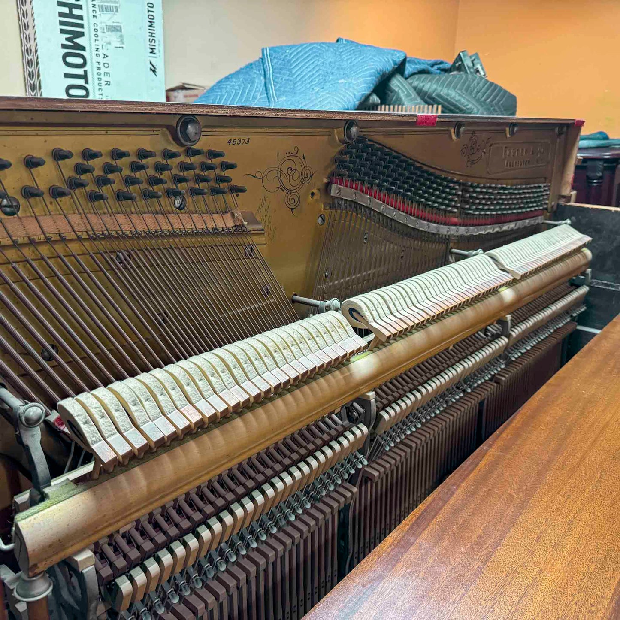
Is the distance from the camera to the blue moving blanket near (315, 76) smaller than the distance from the camera to the wooden action rail near (252, 430)? True or false?
=> False
What distance is the spot at (292, 461) from the camera at? Answer in cm. Round it.
=> 157
Work out how far the spot at (619, 491) is from the camera's viewpoint. Answer in cm. Round it.
=> 163
